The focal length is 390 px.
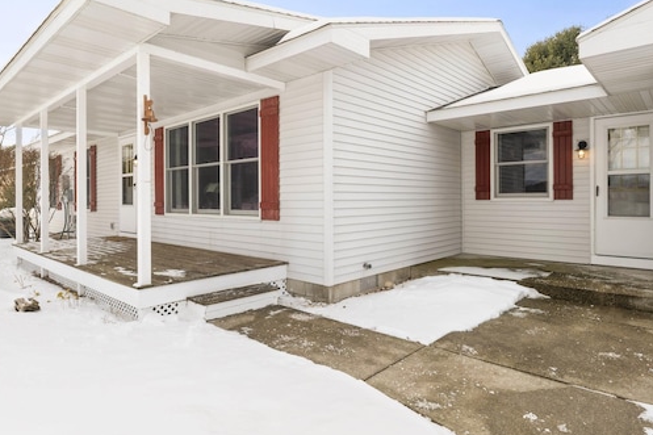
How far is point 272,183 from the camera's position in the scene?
5.42m

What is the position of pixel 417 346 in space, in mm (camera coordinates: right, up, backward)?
(787, -1110, -3430)

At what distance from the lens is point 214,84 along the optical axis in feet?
17.5

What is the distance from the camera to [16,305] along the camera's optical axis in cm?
444

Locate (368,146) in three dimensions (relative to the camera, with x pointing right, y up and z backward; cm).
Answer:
(58, 97, -533)

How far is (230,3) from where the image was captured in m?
3.92

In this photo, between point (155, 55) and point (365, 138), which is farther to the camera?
point (365, 138)

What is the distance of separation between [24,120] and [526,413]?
8.67 metres

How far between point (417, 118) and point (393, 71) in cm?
92

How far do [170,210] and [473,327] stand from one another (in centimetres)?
584

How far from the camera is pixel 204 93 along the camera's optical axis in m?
5.78

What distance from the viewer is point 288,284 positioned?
5340mm

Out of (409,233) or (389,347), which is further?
(409,233)

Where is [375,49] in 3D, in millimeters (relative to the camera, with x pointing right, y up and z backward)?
(677, 2331, -5385)

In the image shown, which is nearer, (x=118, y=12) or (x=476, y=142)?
(x=118, y=12)

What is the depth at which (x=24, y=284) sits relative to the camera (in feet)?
20.6

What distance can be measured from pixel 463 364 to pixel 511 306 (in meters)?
1.81

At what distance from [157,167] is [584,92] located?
7.06 m

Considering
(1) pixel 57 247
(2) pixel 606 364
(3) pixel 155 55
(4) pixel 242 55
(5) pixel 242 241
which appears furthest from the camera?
(1) pixel 57 247

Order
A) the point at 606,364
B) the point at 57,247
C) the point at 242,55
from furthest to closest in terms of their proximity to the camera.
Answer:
the point at 57,247, the point at 242,55, the point at 606,364

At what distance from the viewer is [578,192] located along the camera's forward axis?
20.1 feet

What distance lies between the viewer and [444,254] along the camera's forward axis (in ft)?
23.0

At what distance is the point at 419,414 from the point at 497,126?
19.2 feet
